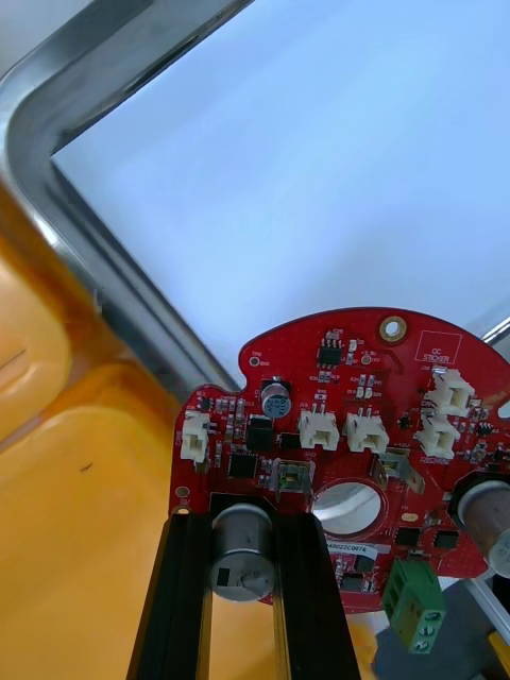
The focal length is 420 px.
Out of the spot at pixel (x=122, y=672) and the spot at pixel (x=28, y=282), which is closer in?
A: the spot at pixel (x=122, y=672)
B: the spot at pixel (x=28, y=282)
Answer:
B
In this picture, how far from the camera is the spot at pixel (x=112, y=140)?
A: 4.9 inches
B: 3.3 inches
C: 11.3 inches
D: 7.5 inches
Answer:
D
Where along the depth axis is the spot at pixel (x=489, y=113), counting from the camera?
A: 35.6 inches
B: 8.3 inches
C: 17.2 inches
Answer:
B
distance camera the spot at pixel (x=131, y=319)
A: 7.8 inches
B: 3.1 inches
C: 2.0 inches
D: 4.9 inches
Answer:
A
Please tell me the depth of the spot at pixel (x=291, y=100) as seen from the camera.
A: 3.8 inches
B: 7.8 inches
C: 1.8 inches
Answer:
B
